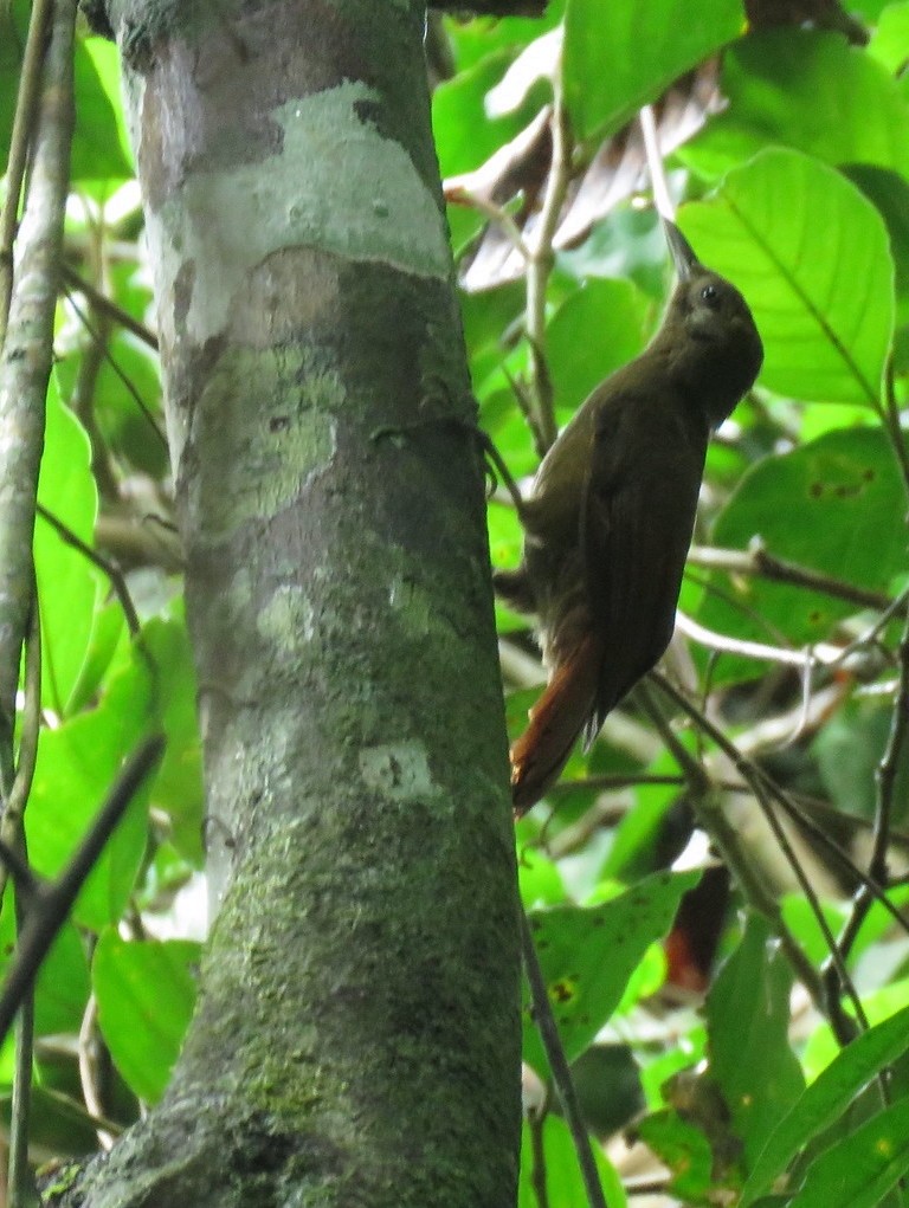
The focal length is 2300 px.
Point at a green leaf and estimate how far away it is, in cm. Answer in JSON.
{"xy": [60, 557], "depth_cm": 64.1}
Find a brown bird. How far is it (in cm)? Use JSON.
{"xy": [625, 517], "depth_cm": 75.4}
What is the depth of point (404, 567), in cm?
46.2
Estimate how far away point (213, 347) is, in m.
0.491
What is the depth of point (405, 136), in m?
0.515
